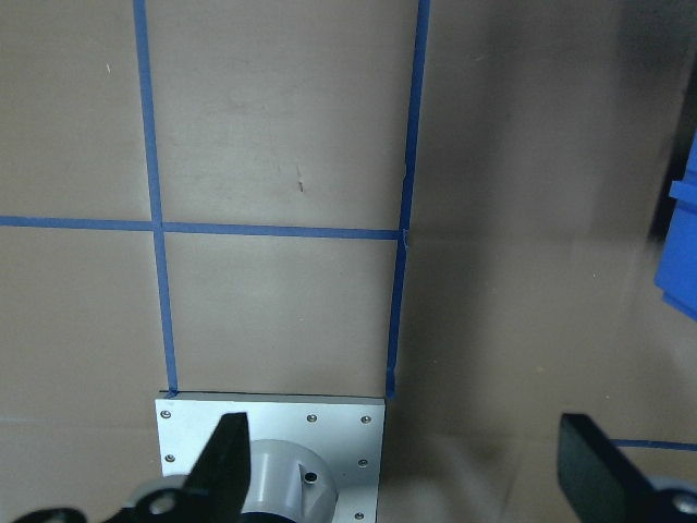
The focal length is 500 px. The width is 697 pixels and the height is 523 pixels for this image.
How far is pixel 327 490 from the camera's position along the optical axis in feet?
1.793

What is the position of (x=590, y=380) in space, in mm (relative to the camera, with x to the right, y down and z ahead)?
(262, 131, 556)

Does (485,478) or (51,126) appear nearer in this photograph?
(51,126)

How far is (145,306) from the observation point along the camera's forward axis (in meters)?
0.519

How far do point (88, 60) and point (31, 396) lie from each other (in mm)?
364

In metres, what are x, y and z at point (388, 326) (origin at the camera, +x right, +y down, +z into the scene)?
(0.037, 0.068, 0.530)

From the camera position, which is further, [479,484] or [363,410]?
[479,484]

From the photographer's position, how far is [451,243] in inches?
19.69

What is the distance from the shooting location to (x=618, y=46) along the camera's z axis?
440 millimetres

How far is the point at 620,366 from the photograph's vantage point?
55.0 cm

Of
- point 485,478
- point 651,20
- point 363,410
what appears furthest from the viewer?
point 485,478

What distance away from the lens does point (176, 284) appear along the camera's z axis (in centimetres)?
51.1

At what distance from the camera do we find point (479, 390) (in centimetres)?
55.8

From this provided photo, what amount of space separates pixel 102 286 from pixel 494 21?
1.467ft

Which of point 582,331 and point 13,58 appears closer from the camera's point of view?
point 13,58

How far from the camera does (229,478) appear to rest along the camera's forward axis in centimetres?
12.2

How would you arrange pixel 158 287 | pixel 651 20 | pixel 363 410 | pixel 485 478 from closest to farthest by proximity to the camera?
pixel 651 20, pixel 158 287, pixel 363 410, pixel 485 478

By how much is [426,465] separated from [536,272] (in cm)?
26.2

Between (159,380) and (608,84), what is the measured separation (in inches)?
21.05

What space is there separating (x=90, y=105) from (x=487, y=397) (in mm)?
494

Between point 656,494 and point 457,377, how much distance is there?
1.501ft

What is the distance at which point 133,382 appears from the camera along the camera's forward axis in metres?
0.549

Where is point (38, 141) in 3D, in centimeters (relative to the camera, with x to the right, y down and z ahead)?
(-28.8, -11.1, 46.0)
